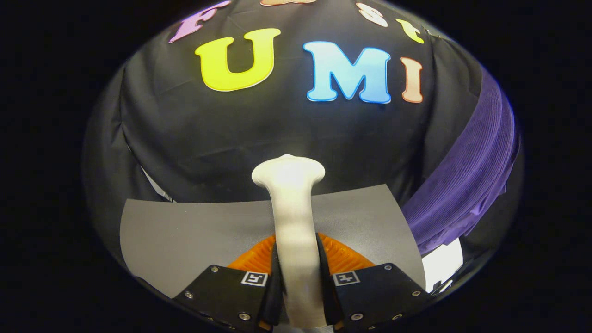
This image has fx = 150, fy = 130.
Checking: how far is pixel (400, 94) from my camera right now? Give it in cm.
48.4
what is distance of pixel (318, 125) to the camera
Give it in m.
0.585
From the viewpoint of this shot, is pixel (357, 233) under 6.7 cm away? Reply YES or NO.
NO
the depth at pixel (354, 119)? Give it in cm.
56.9
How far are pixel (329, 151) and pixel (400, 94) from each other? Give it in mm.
475
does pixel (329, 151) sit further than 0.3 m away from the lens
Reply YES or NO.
YES
